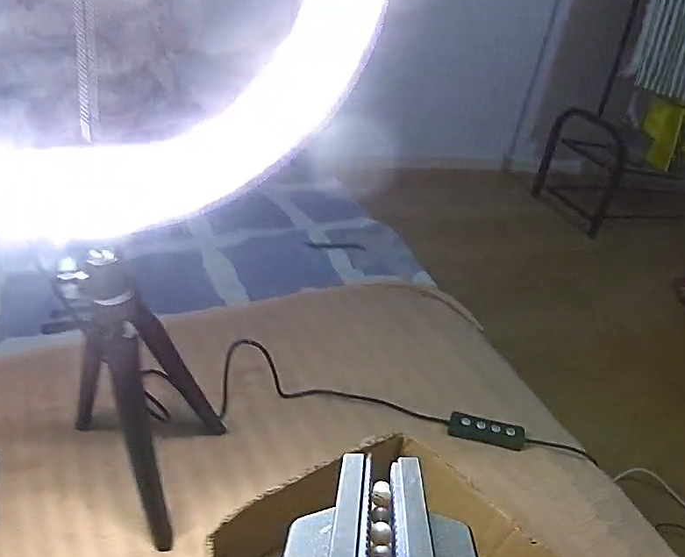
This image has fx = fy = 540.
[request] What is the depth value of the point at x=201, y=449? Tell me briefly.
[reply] Depth: 406 mm.
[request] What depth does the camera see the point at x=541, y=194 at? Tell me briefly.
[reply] 1963 mm or so.
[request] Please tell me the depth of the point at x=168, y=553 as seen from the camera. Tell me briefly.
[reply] Approximately 324 mm.
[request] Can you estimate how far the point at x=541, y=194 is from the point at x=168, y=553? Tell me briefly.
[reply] They're about 1931 mm apart.
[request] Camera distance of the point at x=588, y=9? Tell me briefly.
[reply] It's about 1819 mm away.
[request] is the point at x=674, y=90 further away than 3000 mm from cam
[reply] No
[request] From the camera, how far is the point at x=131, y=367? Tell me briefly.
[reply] Estimated at 303 mm.
